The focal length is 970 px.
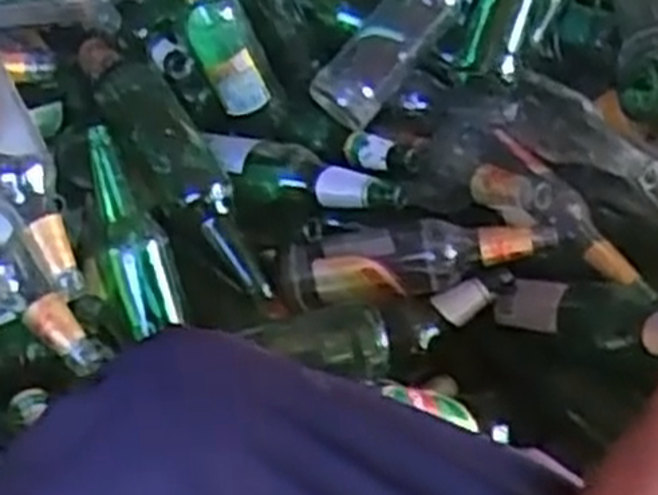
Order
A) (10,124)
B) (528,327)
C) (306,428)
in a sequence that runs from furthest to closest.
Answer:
(528,327) > (10,124) > (306,428)

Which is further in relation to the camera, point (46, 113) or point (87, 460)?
point (46, 113)

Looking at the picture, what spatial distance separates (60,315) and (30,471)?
0.32 m

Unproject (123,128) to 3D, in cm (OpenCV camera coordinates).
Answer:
(-19.9, -11.5, 92.8)

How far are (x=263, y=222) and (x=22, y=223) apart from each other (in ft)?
0.78

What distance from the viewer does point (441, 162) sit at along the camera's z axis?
93.6 cm

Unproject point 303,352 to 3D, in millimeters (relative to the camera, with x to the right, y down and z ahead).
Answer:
(-22, 86, 824)

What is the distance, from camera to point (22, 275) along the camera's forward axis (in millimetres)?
821

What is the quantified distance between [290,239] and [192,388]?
0.50 meters

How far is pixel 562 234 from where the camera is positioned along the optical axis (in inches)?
36.34

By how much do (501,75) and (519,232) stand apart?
149 mm

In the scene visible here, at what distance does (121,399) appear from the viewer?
0.46 meters

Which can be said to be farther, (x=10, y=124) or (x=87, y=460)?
(x=10, y=124)

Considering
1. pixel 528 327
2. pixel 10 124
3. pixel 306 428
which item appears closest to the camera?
pixel 306 428

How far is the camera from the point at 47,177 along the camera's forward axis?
79.9 cm

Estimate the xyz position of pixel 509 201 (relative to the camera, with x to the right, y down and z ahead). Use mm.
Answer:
(162, -42, 899)

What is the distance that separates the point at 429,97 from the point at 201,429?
0.60 m

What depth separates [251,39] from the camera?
94.1cm

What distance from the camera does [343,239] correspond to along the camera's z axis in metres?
0.94

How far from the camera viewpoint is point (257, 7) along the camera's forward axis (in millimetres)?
933

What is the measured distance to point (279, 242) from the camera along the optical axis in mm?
958

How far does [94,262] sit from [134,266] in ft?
0.12

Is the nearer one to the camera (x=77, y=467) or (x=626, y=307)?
(x=77, y=467)
